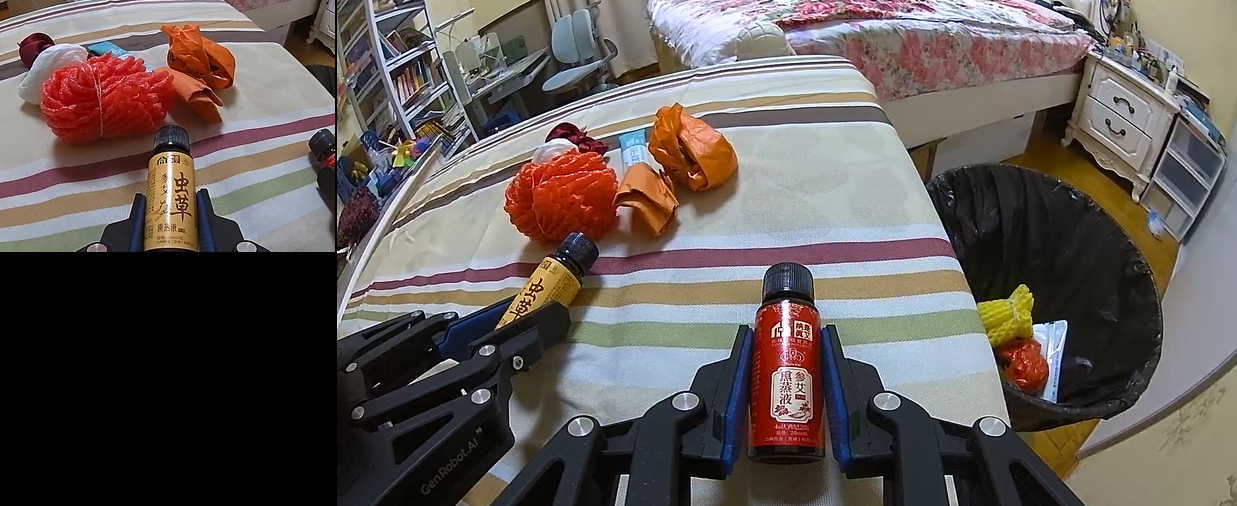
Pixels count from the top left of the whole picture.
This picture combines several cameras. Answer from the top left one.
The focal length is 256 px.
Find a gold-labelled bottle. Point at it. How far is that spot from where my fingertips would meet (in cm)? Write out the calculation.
Where the fingertips would meet: pixel (170, 204), depth ≈ 13.1 cm
Gold-labelled bottle: pixel (170, 200), depth ≈ 10.6 cm
Ahead = object depth − fingertip depth = 10.6 − 13.1 = -2.5 cm
Right of the fingertips ≈ 0.0 cm
Down from the fingertips ≈ -0.9 cm
Straight-line distance = √(ahead² + right² + down²) = √((-2.5)² + 0.0² + (-0.9)²) = 2.7 cm
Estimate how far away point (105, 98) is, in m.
0.136
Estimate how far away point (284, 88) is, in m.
0.216
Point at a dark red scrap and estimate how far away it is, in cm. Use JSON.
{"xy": [34, 45], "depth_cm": 19.4}
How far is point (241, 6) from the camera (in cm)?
89.7
